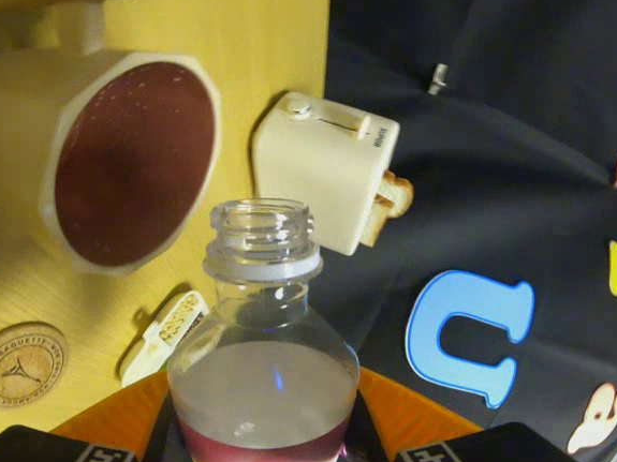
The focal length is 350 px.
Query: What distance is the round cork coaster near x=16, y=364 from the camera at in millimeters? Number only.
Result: 162
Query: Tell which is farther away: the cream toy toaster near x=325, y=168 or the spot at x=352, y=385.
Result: cream toy toaster near x=325, y=168
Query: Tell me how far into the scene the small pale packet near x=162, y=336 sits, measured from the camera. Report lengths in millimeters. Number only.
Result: 347
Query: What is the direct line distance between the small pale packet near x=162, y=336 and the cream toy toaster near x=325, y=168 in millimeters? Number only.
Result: 281
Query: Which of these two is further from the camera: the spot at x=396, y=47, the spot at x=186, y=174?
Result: spot at x=396, y=47
